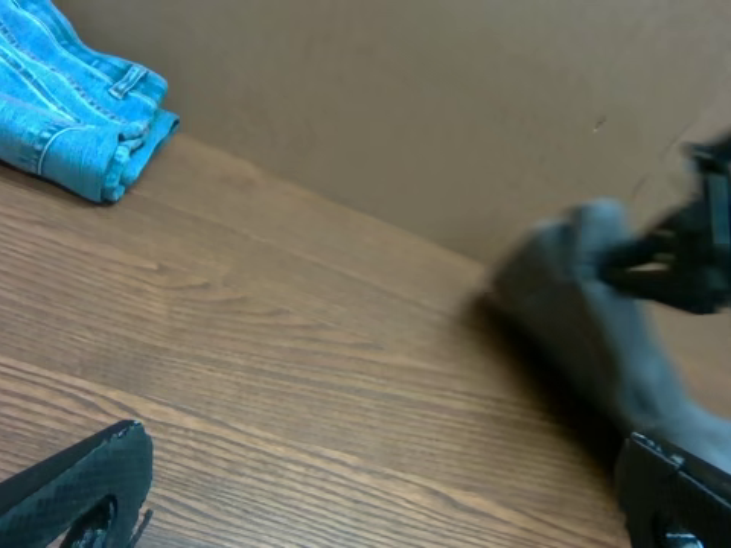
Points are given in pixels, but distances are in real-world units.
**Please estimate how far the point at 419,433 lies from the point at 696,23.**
about 51.4 cm

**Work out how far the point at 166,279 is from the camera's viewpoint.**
about 36.5 cm

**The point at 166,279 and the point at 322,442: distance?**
about 16.5 cm

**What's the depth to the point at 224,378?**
about 31.5 cm

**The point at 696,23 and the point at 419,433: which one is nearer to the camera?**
the point at 419,433

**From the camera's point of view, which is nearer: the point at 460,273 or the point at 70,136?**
the point at 70,136

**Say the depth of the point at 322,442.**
about 30.8 cm

